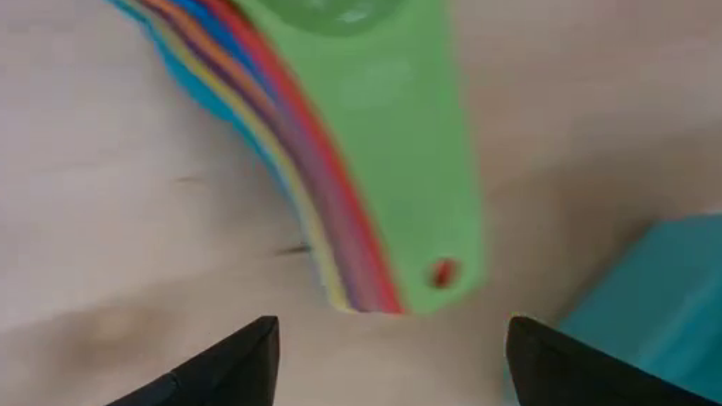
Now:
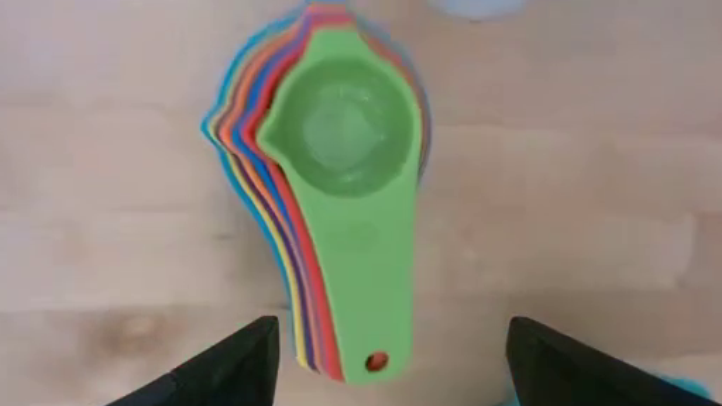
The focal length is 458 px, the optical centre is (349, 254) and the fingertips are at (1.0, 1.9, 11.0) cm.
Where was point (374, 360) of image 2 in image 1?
[443, 271]
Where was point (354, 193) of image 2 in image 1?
[360, 26]
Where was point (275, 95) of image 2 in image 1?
out of view
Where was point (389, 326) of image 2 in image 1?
[453, 220]
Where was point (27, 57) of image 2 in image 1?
out of view
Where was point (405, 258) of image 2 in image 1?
[456, 112]
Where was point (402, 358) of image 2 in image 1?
[477, 263]
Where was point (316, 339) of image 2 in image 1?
[356, 261]
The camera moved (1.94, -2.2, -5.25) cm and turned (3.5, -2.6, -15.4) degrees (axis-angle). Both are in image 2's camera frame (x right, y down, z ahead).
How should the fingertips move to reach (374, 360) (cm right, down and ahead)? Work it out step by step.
In image 1: (443, 271)
Lens distortion: small
Without the rotation = (443, 271) rotated by (-3.5, 2.6, 15.4) degrees = (453, 327)
Parallax in x = 453 - 374 = 79 px
Pixels from centre = 453 - 349 = 104 px
Depth = (focal length * move right - pixels from centre * move ahead) / parallax = (458 * 1.94 - 104 * (-5.25)) / 79 = (888.52 - (-546)) / 79 = 1434.52 / 79 = 18.2 cm
Right of the camera = (x - centre x) * depth / focal length = (374 - 349) * 18.2 / 458 = 1.0 cm
Down from the camera = (y - centre y) * depth / focal length = (360 - 254) * 18.2 / 458 = 4.2 cm
Offset = (right, down, depth) - fingertips = (1.0, 4.2, 18.2) - (1.0, 1.9, 11.0) = (0.0, 2.3, 7.2) cm
Would closing now pinch that exact spot? no
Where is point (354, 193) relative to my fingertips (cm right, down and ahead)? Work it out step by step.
In image 1: (360, 26)
Lens distortion: small
Without the rotation = (360, 26) rotated by (-3.5, 2.6, 15.4) degrees = (435, 72)
Parallax in y = 72 - 193 = -121 px
Pixels from centre = 72 - 254 = -182 px
Depth = (focal length * move down - pixels from centre * move ahead) / parallax = (458 * (-2.2) - (-182) * (-5.25)) / (-121) = (-1007.6 - 955.5) / (-121) = -1963.1 / (-121) = 16.2 cm
Right of the camera = (x - centre x) * depth / focal length = (354 - 349) * 16.2 / 458 = 0.2 cm
Down from the camera = (y - centre y) * depth / focal length = (193 - 254) * 16.2 / 458 = -2.2 cm
Offset = (right, down, depth) - fingertips = (0.2, -2.2, 16.2) - (1.0, 1.9, 11.0) = (-0.8, -4.1, 5.2) cm
Would closing now pinch that exact spot? no
